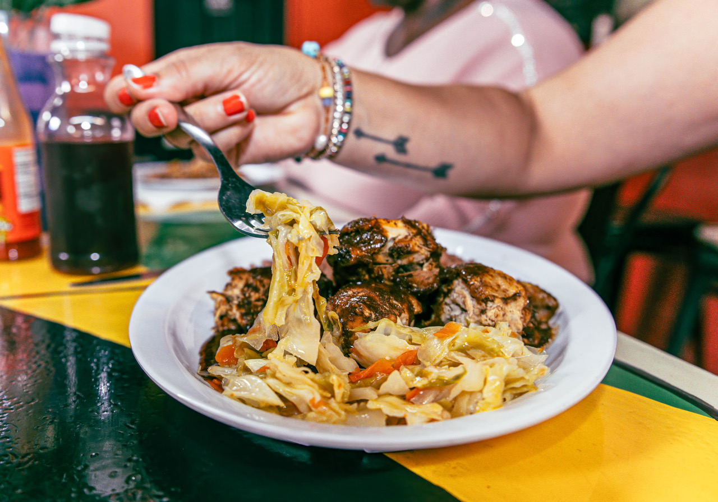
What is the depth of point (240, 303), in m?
0.36
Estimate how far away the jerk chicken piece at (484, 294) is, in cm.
33.4
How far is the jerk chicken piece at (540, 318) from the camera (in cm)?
36.1
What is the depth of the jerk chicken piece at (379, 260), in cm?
34.9
